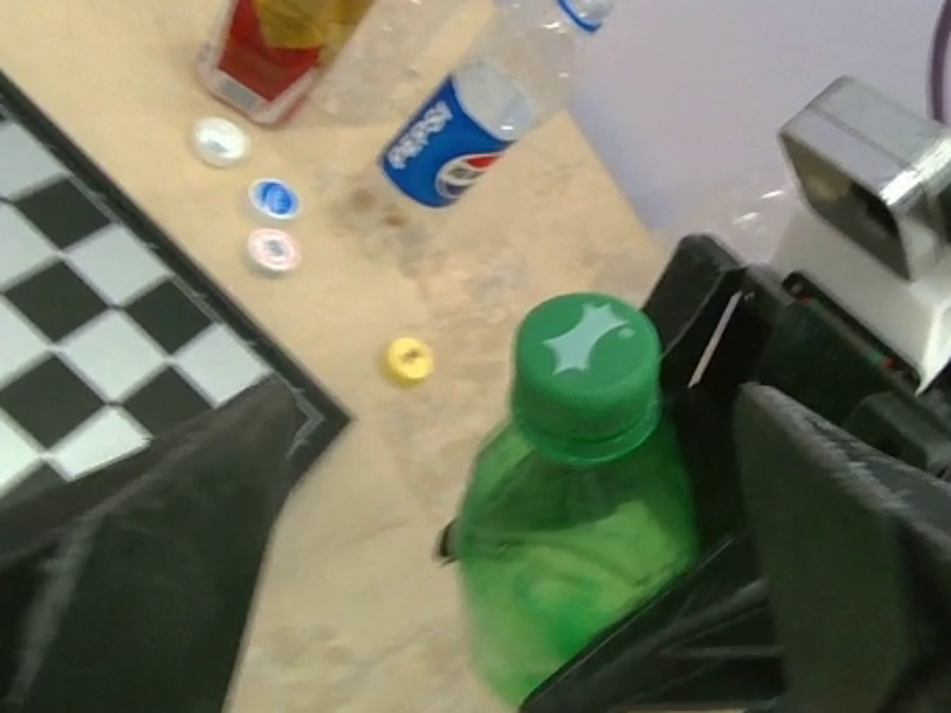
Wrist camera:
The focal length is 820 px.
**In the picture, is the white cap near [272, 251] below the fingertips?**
no

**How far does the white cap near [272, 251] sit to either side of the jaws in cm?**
left by 15.7 centimetres

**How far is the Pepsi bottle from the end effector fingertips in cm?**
approx. 32.2 centimetres

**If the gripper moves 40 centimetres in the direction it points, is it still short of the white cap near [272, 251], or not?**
no

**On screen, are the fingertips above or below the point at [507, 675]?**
above

